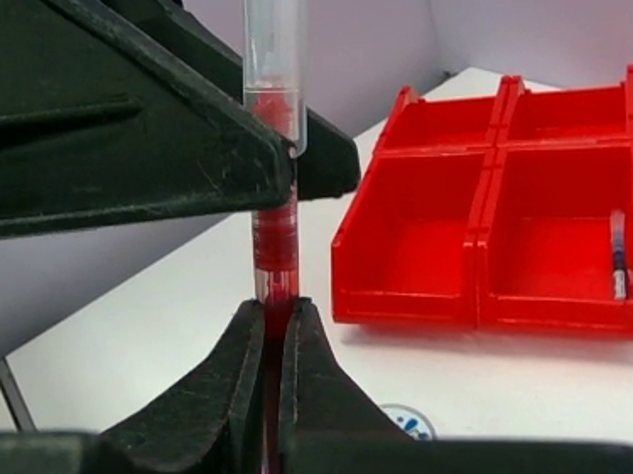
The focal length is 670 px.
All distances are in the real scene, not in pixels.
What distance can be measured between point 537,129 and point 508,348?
1.041 feet

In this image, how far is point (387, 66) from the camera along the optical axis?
0.912 meters

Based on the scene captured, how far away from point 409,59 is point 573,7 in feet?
0.816

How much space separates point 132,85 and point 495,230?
0.442 m

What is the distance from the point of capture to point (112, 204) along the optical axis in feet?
0.451

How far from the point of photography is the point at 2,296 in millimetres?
710

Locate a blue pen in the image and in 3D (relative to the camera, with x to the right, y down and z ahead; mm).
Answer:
[618, 257], at (249, 17, 549)

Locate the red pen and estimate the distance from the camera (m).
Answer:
(275,248), 0.135 m

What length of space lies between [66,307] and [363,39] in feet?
1.648

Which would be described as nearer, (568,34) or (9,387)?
(9,387)

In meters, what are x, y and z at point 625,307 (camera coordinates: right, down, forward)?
(0.217, 0.050, 0.467)

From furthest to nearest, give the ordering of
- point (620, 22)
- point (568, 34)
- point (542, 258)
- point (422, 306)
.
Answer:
1. point (568, 34)
2. point (620, 22)
3. point (542, 258)
4. point (422, 306)

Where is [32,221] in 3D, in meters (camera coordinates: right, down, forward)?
(-0.061, -0.003, 0.140)

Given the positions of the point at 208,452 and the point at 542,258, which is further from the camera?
the point at 542,258

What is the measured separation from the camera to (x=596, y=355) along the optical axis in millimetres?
495

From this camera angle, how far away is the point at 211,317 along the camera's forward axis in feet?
2.128

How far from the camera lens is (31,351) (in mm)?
684

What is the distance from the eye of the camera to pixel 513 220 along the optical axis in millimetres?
610

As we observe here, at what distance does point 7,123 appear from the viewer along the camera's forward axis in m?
0.143
